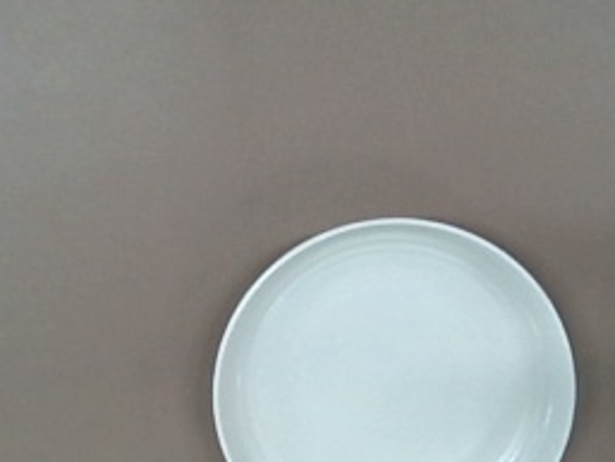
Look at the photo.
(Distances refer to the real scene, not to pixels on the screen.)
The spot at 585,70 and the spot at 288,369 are 23.2 cm apart.
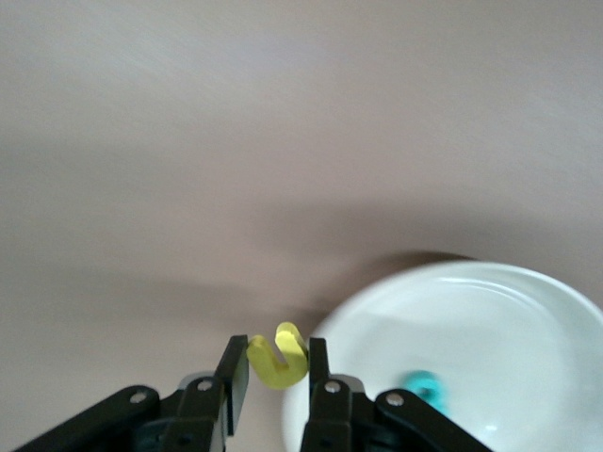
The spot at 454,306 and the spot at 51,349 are 25.7 cm apart.
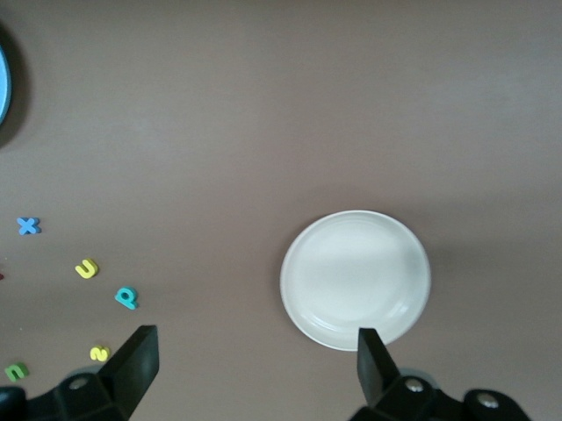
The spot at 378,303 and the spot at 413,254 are 8.6 cm apart.
